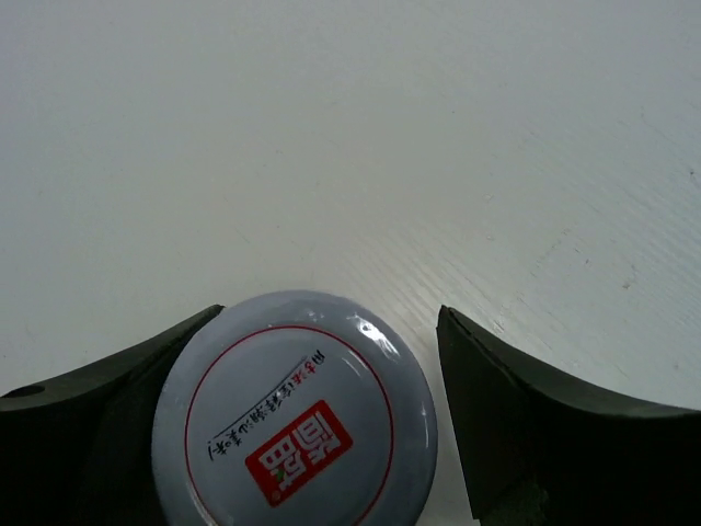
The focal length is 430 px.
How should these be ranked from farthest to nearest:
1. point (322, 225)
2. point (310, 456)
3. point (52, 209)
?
1. point (52, 209)
2. point (322, 225)
3. point (310, 456)

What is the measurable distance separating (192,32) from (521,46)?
7.10 inches

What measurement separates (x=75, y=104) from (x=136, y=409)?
225mm

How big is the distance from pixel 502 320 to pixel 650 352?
58 mm

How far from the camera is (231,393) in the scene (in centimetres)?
9.1

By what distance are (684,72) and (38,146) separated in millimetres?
331

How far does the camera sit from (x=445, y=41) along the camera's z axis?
0.719 ft

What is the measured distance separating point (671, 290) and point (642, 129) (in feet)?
0.25

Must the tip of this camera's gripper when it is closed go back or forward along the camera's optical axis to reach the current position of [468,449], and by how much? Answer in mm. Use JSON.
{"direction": "back", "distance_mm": 36}

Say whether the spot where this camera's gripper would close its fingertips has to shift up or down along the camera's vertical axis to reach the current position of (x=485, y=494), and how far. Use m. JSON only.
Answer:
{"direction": "down", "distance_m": 0.036}

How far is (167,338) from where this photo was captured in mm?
111

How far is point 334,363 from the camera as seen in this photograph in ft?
0.29

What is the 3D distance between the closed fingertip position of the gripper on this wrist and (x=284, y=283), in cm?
5.3

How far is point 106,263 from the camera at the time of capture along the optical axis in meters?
0.21

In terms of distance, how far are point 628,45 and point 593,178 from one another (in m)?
0.07

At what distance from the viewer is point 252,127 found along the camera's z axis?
0.22m

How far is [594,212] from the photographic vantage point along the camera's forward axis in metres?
0.19

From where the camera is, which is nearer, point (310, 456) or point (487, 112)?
point (310, 456)

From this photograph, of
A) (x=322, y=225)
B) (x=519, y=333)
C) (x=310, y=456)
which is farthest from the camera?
(x=322, y=225)

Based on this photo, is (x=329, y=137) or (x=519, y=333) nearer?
(x=519, y=333)

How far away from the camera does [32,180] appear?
0.23m

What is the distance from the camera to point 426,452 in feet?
0.28

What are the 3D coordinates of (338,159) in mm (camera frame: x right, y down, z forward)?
(-6, -54, 209)

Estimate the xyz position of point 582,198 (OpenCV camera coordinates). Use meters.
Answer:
(0.102, -0.031, 0.188)

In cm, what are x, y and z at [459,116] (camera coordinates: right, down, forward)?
(5.3, -7.4, 20.7)

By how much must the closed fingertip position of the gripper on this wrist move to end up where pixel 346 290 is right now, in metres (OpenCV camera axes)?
(0.004, -0.007, 0.041)

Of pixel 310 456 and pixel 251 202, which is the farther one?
pixel 251 202
